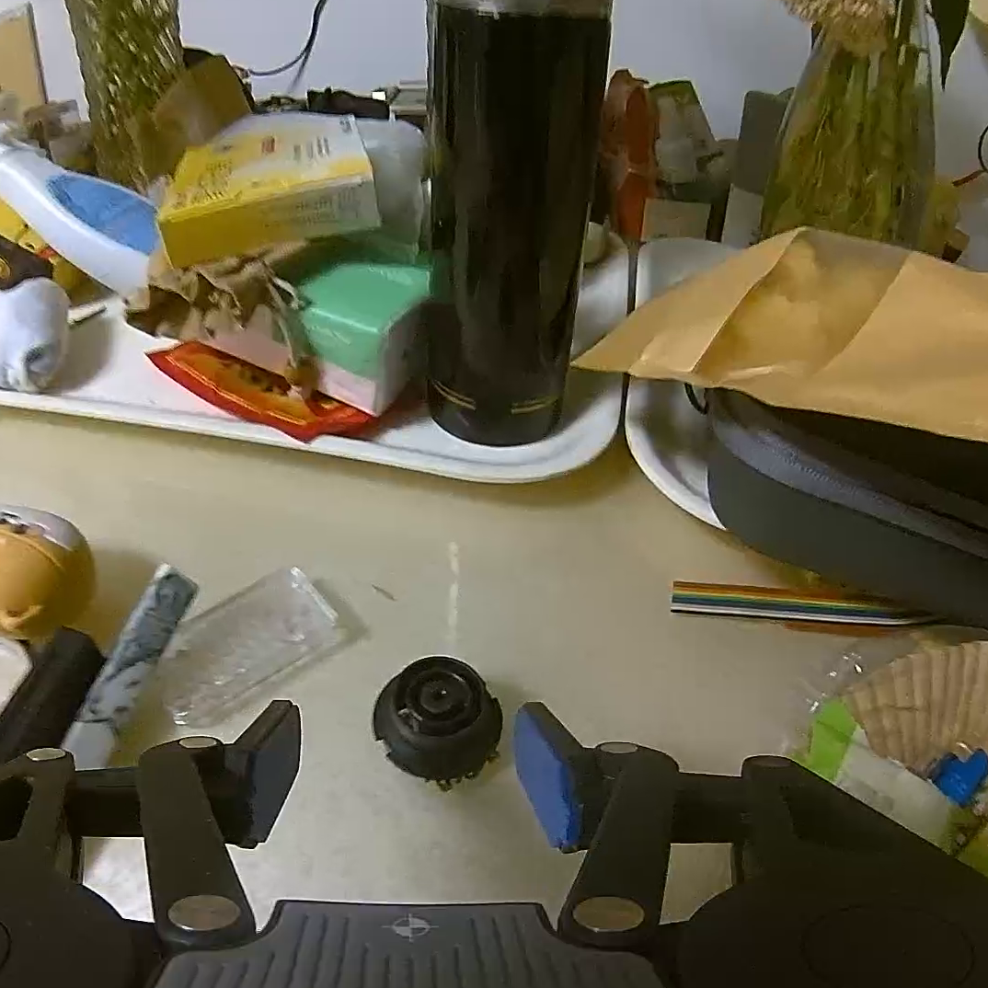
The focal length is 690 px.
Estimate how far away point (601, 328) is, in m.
0.364
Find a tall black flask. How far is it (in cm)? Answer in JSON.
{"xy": [514, 189], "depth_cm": 22.3}
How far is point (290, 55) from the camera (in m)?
0.787
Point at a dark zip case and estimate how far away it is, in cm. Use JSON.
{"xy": [924, 511], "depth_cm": 18.1}
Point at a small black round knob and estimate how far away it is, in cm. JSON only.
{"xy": [438, 720], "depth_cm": 20.0}
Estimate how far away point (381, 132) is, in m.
0.330
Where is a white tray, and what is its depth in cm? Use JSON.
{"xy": [270, 433], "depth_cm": 29.0}
